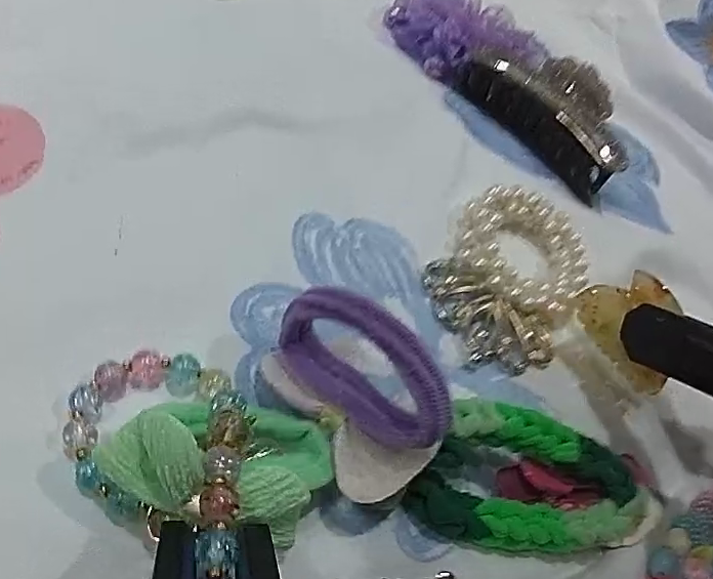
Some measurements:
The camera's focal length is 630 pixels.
I need to know which of pixel (489,300) and pixel (121,173) is farther from the camera.
Answer:
pixel (489,300)
How far from the camera would you say pixel (57,413) is in centimetres?
Answer:
13.0
Would you say pixel (130,394) or pixel (87,155) is farther from the camera?
Answer:
pixel (87,155)
Looking at this photo, what's the depth of pixel (396,269) in centimetres?
Answer:
20.4
Could you check if pixel (172,42) is closer to the camera than 45 cm? (yes/no)
Answer:
yes
dist pixel (87,155) to pixel (396,269) in centimetres?
Answer:
10.3
